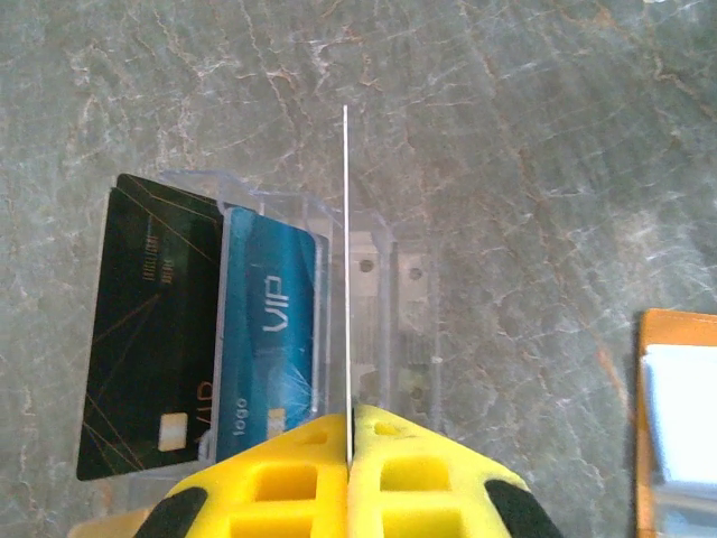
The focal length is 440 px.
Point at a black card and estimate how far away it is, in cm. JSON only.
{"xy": [148, 398], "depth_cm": 13.4}
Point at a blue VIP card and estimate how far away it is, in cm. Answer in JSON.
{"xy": [264, 342], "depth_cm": 15.7}
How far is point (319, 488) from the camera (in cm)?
6.3
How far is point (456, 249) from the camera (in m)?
0.23
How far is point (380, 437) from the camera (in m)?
0.08
